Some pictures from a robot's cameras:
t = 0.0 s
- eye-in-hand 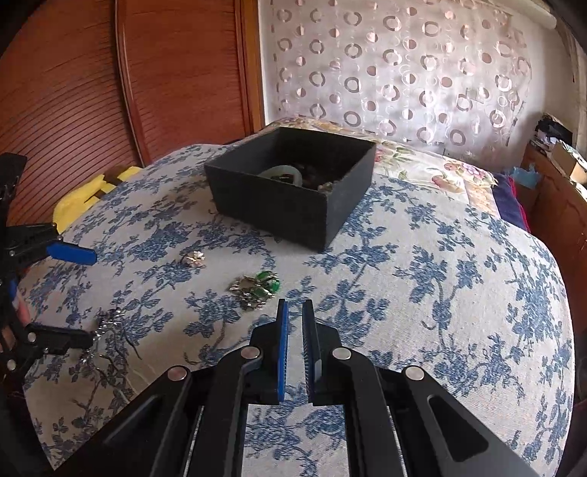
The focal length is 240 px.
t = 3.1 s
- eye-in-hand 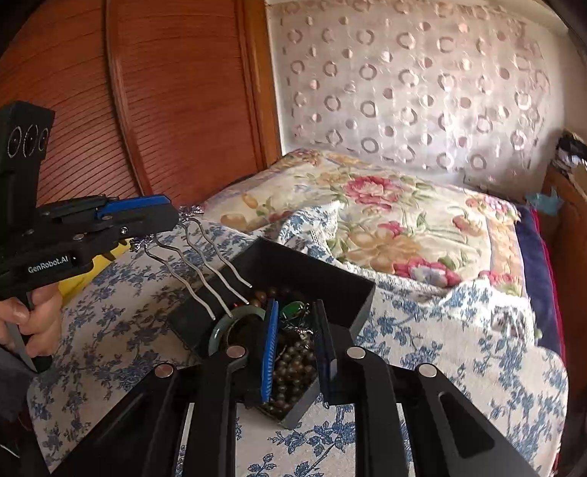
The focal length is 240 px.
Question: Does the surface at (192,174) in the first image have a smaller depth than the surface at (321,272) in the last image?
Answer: no

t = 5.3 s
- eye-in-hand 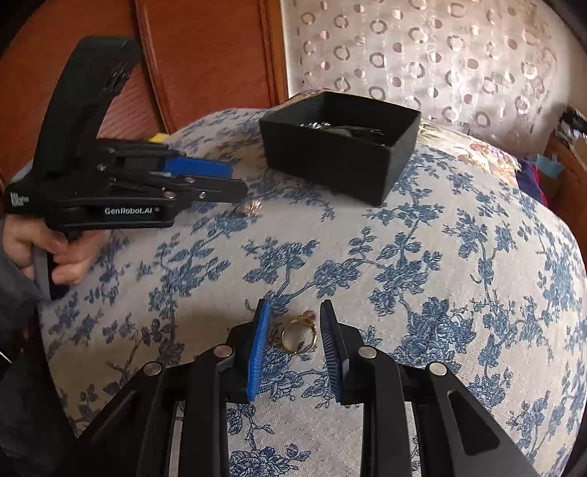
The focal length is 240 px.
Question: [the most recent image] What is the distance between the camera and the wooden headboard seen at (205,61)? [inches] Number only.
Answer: 30

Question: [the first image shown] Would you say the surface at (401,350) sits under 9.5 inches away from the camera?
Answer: yes

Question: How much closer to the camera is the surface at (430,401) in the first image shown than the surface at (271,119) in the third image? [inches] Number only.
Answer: 6

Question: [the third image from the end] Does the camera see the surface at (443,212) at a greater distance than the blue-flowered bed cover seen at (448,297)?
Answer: yes

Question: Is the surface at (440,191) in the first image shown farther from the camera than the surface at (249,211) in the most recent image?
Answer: yes

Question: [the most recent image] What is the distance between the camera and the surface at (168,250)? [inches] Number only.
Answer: 7

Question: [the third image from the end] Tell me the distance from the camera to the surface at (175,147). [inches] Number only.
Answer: 36

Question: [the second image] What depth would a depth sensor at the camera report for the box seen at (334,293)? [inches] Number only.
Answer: 8

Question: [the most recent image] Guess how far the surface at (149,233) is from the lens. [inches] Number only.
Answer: 8

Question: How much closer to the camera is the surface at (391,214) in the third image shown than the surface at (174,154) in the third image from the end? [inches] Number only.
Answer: 9

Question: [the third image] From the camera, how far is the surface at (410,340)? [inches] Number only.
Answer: 5

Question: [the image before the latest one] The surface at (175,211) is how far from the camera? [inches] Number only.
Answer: 6

